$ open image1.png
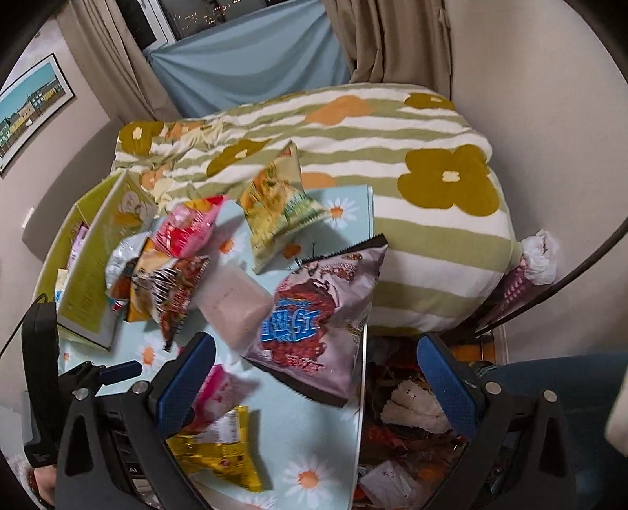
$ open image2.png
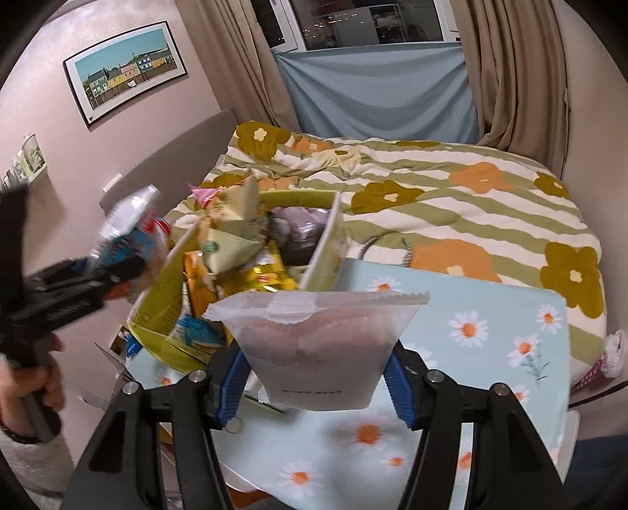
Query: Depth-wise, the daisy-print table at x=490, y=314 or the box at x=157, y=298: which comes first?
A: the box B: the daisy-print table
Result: B
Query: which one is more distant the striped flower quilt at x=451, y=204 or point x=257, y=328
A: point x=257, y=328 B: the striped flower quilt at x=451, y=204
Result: B
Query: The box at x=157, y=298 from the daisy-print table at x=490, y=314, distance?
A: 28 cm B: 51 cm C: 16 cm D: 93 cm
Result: B
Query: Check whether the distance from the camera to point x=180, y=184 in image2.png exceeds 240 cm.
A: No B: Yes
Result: A
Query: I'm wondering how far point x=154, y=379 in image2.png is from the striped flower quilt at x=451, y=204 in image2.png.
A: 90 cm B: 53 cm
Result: A
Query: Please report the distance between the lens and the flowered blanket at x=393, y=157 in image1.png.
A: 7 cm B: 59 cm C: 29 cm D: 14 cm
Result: B
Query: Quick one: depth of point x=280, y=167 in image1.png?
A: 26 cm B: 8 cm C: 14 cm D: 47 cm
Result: A
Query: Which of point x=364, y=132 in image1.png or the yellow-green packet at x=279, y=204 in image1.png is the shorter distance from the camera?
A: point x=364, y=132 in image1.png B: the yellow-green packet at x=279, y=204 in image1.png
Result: B
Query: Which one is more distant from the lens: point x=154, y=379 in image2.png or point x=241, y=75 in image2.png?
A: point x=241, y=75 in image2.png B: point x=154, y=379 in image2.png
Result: A
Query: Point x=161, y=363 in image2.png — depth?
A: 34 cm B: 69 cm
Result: A
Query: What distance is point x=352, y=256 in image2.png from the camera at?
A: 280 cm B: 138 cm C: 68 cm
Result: C
